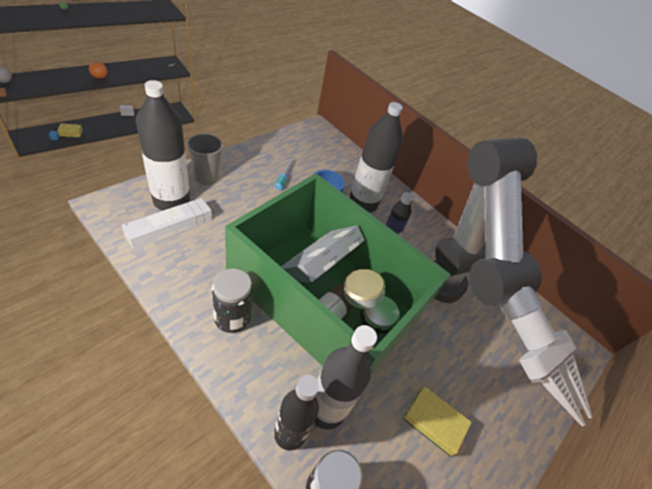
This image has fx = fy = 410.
nearer of the jar at [232, 300] and the bottle at [163, 149] - the jar
viewer distance to the can at [381, 316] - 89 cm
estimated depth of the point at [455, 297] - 97 cm
